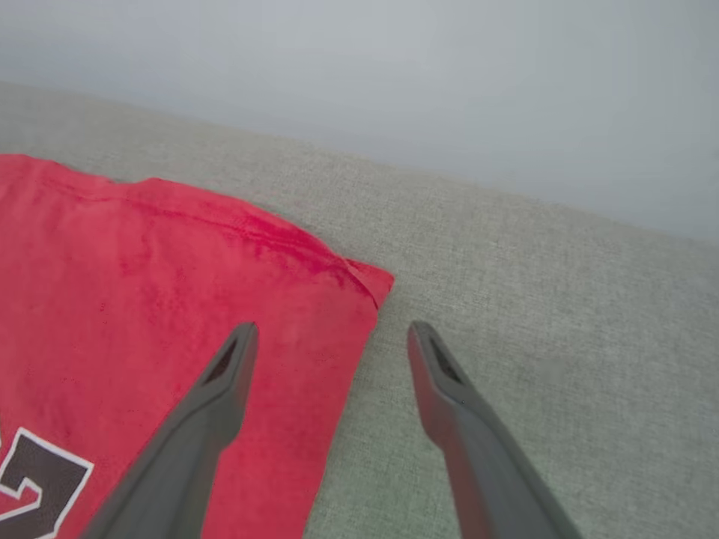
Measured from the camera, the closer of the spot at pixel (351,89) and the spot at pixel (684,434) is the spot at pixel (684,434).
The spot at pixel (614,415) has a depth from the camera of 19.0 cm.
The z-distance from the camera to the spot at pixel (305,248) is 21.2 cm.
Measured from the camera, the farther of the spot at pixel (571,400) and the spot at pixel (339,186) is the spot at pixel (339,186).
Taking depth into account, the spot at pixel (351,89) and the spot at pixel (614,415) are 31.6 cm apart.
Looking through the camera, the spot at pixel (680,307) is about 22.1 cm away.
